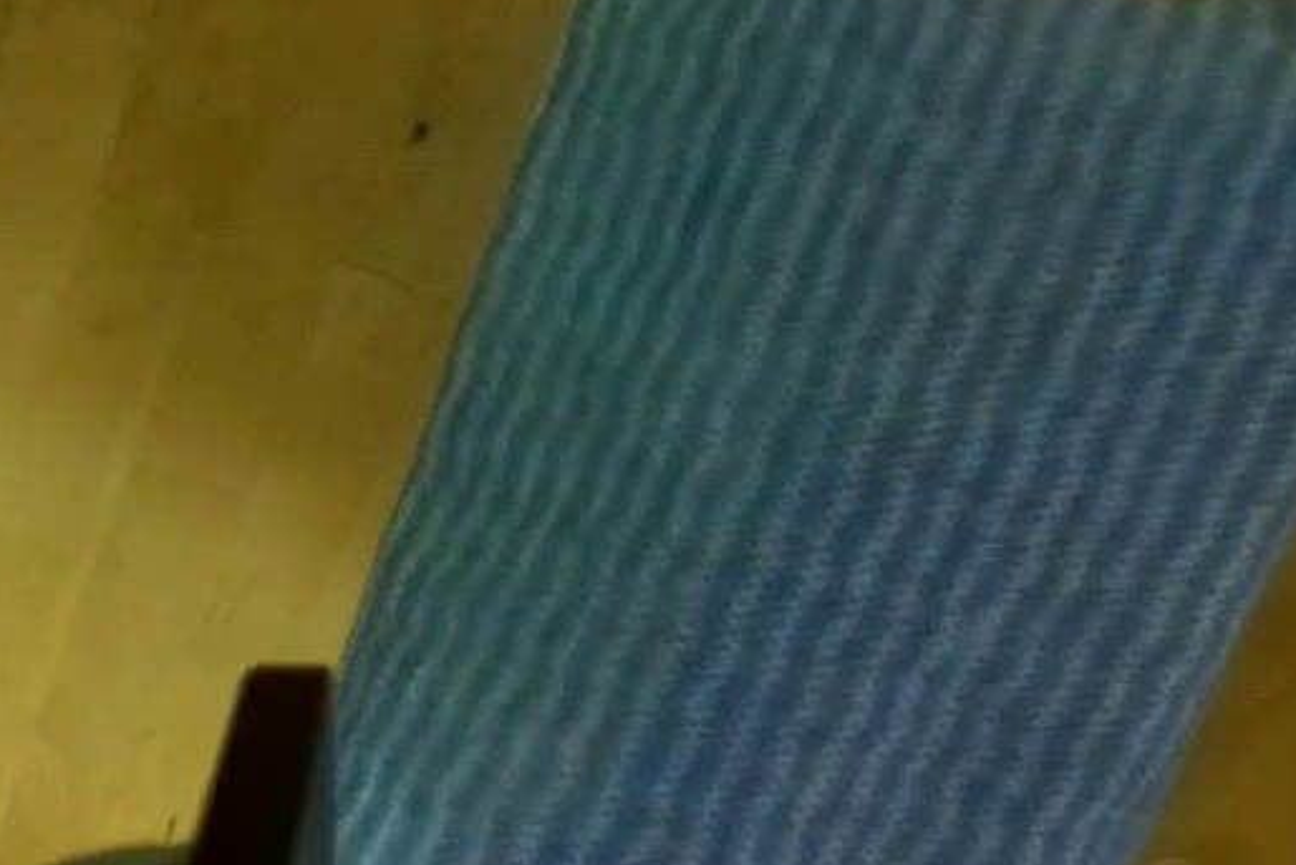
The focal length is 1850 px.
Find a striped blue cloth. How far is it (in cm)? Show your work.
Pixel: (992, 248)
Endpoints: (541, 114), (1222, 655)
Size in the image = √((1222 − 541)² + (655 − 114)²) = 870 px
Physical size ≈ 11.8 cm
Distance from the camera = focal length × physical size / size in the image = 1850 × 11.8 / 870 = 25.1 cm
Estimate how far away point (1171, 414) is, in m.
0.23
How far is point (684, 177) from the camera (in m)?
0.25
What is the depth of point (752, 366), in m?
0.24
